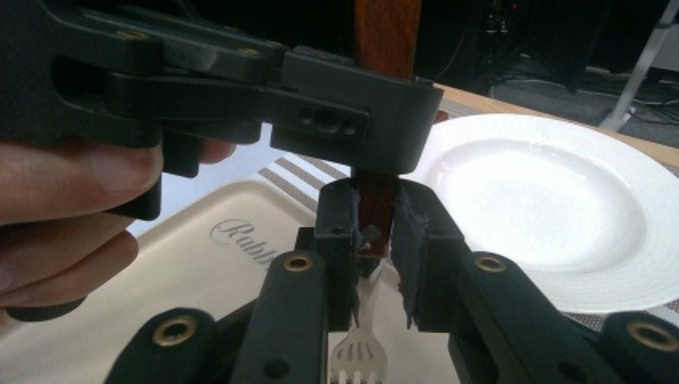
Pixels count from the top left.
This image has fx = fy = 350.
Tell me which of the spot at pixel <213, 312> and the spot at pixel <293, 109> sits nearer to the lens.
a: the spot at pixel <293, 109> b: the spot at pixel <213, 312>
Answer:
a
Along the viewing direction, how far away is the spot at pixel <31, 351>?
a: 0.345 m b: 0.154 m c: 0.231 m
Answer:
c
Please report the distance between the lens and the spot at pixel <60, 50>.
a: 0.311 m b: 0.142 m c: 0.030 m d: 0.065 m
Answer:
d
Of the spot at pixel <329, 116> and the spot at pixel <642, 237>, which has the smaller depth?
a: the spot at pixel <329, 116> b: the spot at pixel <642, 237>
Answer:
a
